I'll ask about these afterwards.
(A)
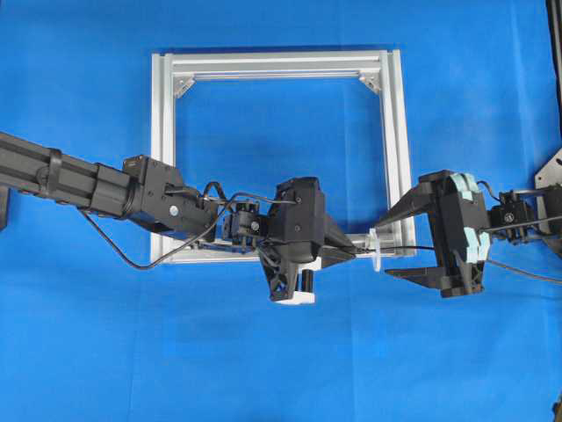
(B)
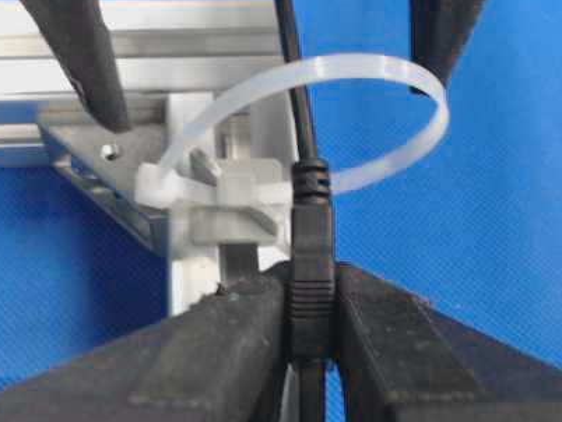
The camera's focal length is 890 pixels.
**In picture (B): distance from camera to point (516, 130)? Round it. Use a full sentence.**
In camera coordinates, point (516, 130) has a depth of 0.25 m.

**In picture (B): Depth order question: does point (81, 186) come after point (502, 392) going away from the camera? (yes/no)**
Yes.

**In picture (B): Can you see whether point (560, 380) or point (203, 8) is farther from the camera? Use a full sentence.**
Of point (560, 380) and point (203, 8), the camera is farther from point (203, 8).

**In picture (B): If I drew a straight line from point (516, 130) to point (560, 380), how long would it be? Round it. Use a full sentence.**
Taking depth into account, point (516, 130) and point (560, 380) are 0.18 m apart.

